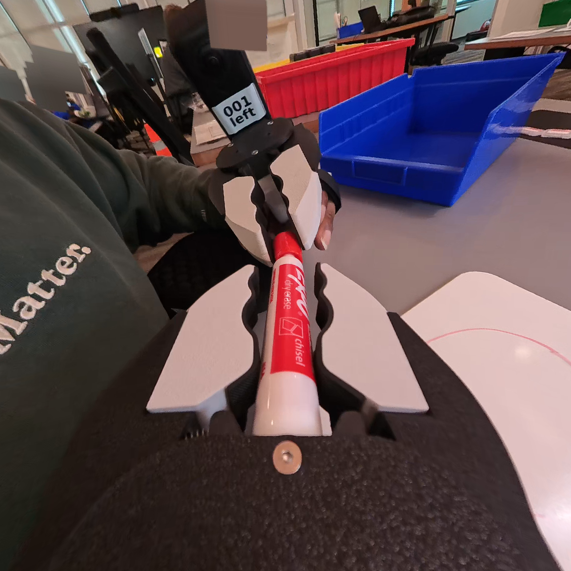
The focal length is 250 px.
<question>How far does the camera sit from the spot at pixel [172, 353]? (Unit: centimeters) Just the number.</question>
<answer>7.7</answer>
<question>Which is closest to the camera between the spot at pixel [509, 297] and the spot at pixel [149, 190]?</question>
<answer>spot at pixel [509, 297]</answer>
<question>Using depth, how far is the spot at pixel [508, 447] from the spot at pixel [509, 297]? (Unit: centimeters) Just the number.</question>
<answer>12.1</answer>
<question>is the spot at pixel [209, 81] nearer to camera compared to the spot at pixel [44, 321]
(yes/no)</question>
<answer>No</answer>
<question>How much distance separates the camera from the spot at pixel [508, 447]? (Unit: centimeters) Just the number.</question>
<answer>13.7</answer>
<question>How much distance lies between the spot at pixel [44, 321] and the spot at pixel [172, 353], point to point? (Unit: centimeters) Just the number.</question>
<answer>13.7</answer>
<question>Can you tell how far the spot at pixel [441, 40] is from the camera? (Unit: centimeters) Just the number.</question>
<answer>426.8</answer>
